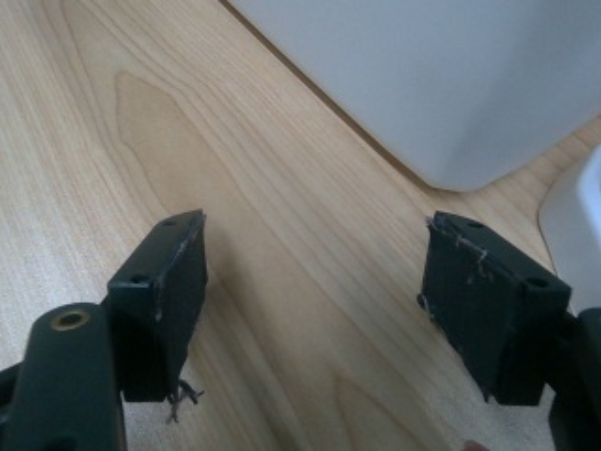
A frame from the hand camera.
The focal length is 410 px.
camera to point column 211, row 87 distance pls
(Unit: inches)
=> About 5.7 inches.
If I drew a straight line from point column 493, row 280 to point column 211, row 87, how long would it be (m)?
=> Looks like 0.113 metres.
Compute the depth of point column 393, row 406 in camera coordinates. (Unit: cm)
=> Approximately 9.6 centimetres.
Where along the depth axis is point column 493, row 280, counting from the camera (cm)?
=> The camera is 7.2 centimetres from point column 493, row 280.
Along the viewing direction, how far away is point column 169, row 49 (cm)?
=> Roughly 15.2 centimetres.
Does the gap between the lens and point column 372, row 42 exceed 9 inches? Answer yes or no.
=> no
